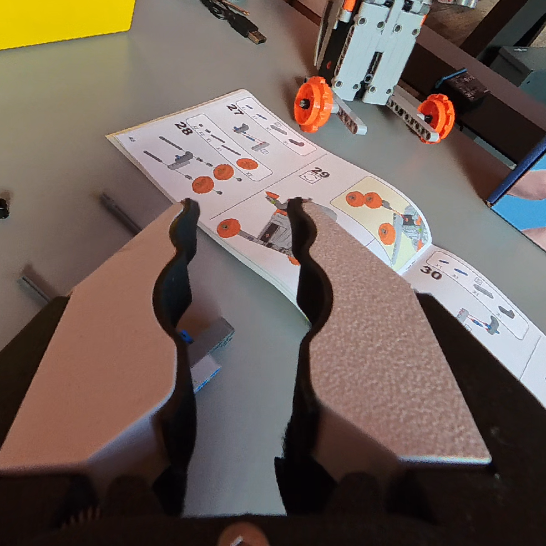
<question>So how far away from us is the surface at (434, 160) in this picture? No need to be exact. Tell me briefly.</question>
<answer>Depth: 15 in.</answer>
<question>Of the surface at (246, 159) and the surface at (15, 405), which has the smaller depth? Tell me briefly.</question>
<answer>It looks like the surface at (15, 405) is nearer.</answer>
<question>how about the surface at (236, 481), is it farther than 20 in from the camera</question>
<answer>No.</answer>
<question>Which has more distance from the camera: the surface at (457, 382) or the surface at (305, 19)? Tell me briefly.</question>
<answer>The surface at (305, 19), I'd say.</answer>
